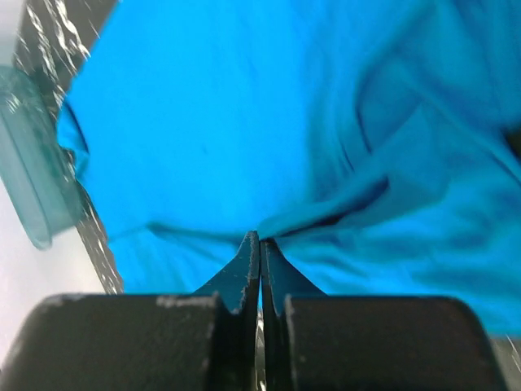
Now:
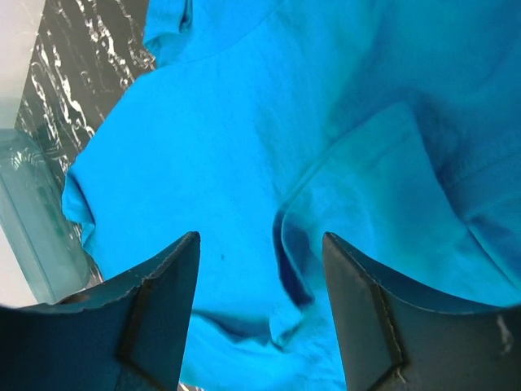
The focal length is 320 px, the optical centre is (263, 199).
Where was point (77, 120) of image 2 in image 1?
[72, 43]
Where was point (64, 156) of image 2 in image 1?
[59, 88]
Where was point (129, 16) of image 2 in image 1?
out of view
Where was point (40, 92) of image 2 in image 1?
[36, 22]
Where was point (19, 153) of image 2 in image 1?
[15, 97]
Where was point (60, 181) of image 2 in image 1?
[55, 117]
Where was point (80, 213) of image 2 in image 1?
[74, 141]
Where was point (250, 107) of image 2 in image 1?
out of view
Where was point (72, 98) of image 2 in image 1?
[68, 21]
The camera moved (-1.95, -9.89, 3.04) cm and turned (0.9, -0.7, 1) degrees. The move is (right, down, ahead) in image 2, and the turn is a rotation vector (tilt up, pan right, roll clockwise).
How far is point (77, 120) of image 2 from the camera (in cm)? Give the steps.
In image 1: (72, 43)
Lens distortion: small
With the camera's turn undone = (72, 43) rotated by (-0.9, 0.7, -1) degrees = (76, 54)
Disparity in y = 54 - 120 = -66 px
Pixels from centre = 54 - 199 = -145 px
Depth = (focal length × move down - pixels from centre × move ahead) / disparity = (320 × (-9.89) - (-145) × 3.04) / (-66) = (-3164.8 - (-440.8)) / (-66) = -2724 / (-66) = 41.3 cm
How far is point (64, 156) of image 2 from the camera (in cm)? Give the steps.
In image 1: (59, 88)
Lens distortion: small
With the camera's turn undone = (59, 88) rotated by (-0.9, 0.7, -1) degrees = (64, 98)
Disparity in y = 98 - 156 = -58 px
Pixels from centre = 98 - 199 = -101 px
Depth = (focal length × move down - pixels from centre × move ahead) / disparity = (320 × (-9.89) - (-101) × 3.04) / (-58) = (-3164.8 - (-307.04)) / (-58) = -2857.76 / (-58) = 49.3 cm
